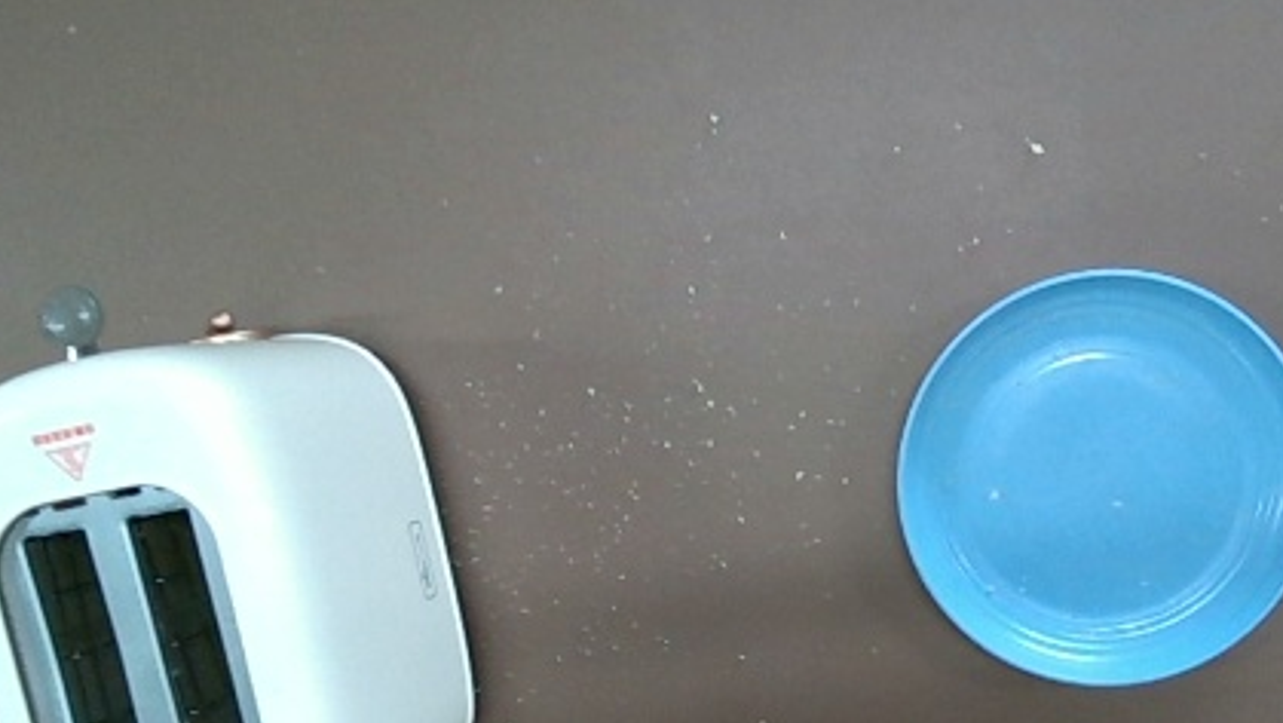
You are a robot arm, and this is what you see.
Question: How wide is the blue plate from the gripper's point of view? Report lengths in millimeters. Tell me briefly.
Answer: About 198mm, judging by the image.

Question: In terms of depth, which comes first from the camera: the blue plate or the toaster? Tell me briefly.
Answer: The nearer one is the toaster.

